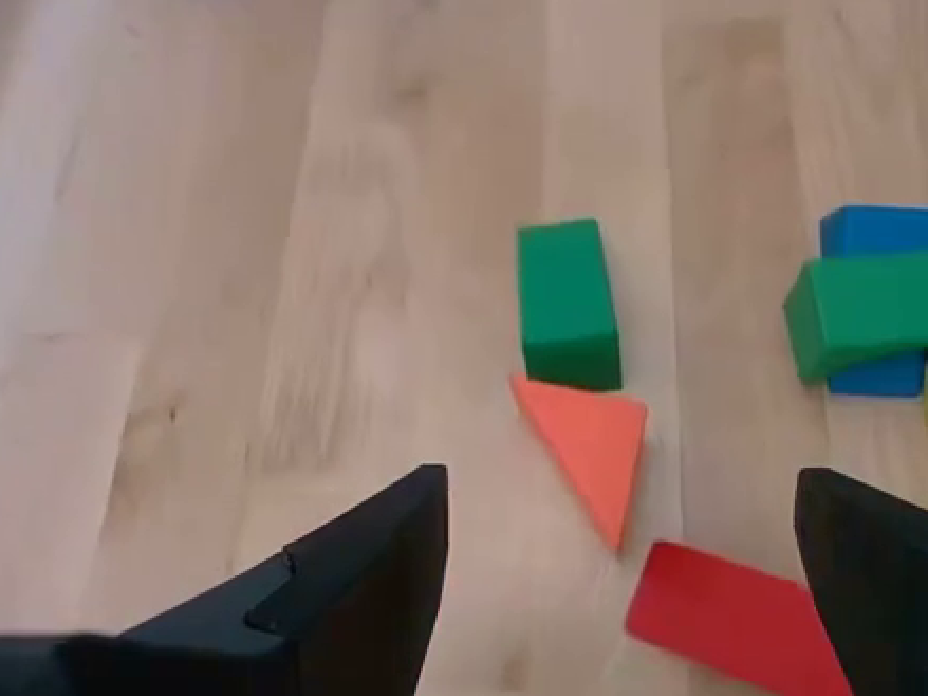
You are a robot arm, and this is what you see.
The red block at (717, 612) is the target; the vertical direction the blue block at (863, 231) needs to travel in the image is down.
In this picture, the red block at (717, 612) is positioned, with respect to the blue block at (863, 231), to the left.
